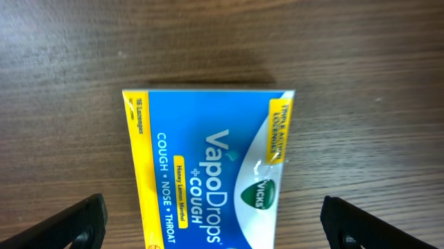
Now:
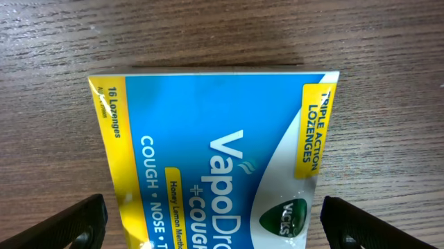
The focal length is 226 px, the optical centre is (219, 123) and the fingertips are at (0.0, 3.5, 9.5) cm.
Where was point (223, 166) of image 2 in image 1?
[215, 155]
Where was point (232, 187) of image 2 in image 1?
[220, 170]
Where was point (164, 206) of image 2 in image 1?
[171, 184]
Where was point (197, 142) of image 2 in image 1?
[196, 137]
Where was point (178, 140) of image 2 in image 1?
[183, 136]
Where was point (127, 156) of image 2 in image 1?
[146, 147]
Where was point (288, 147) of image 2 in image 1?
[260, 142]
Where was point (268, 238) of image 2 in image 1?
[247, 210]
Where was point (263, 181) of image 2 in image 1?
[243, 166]
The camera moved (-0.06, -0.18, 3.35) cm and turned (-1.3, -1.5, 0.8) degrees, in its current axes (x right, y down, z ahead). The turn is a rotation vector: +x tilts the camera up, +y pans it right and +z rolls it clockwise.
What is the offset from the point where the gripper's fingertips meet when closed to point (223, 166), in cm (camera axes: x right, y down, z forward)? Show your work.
In image 1: (215, 155)
Lens distortion: small
With the camera's turn undone = (215, 155) rotated by (1.3, 1.5, -0.8) degrees = (221, 150)
Parallax in y = 150 - 166 = -16 px
Pixels from centre = 150 - 123 = 27 px
Depth = (focal length * move down - pixels from centre * move ahead) / parallax = (226 * (-0.18) - 27 * 3.35) / (-16) = (-40.68 - 90.45) / (-16) = -131.13 / (-16) = 8.2 cm
Right of the camera = (x - centre x) * depth / focal length = (223 - 219) * 8.2 / 226 = 0.1 cm
Down from the camera = (y - centre y) * depth / focal length = (166 - 123) * 8.2 / 226 = 1.6 cm
Offset = (right, down, depth) - fingertips = (0.1, 1.6, 8.2) - (0.0, 3.5, 9.5) = (0.1, -1.9, -1.3) cm
Is that point where the fingertips would close? no
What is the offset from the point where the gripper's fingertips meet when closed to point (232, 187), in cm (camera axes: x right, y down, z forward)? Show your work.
In image 1: (220, 170)
Lens distortion: small
With the camera's turn undone = (220, 170) rotated by (1.3, 1.5, -0.8) degrees = (227, 165)
Parallax in y = 165 - 187 = -22 px
Pixels from centre = 165 - 123 = 42 px
Depth = (focal length * move down - pixels from centre * move ahead) / parallax = (226 * (-0.18) - 42 * 3.35) / (-22) = (-40.68 - 140.7) / (-22) = -181.38 / (-22) = 8.2 cm
Right of the camera = (x - centre x) * depth / focal length = (232 - 219) * 8.2 / 226 = 0.5 cm
Down from the camera = (y - centre y) * depth / focal length = (187 - 123) * 8.2 / 226 = 2.3 cm
Offset = (right, down, depth) - fingertips = (0.5, 2.3, 8.2) - (0.0, 3.5, 9.5) = (0.5, -1.2, -1.3) cm
Is that point where the fingertips would close? maybe
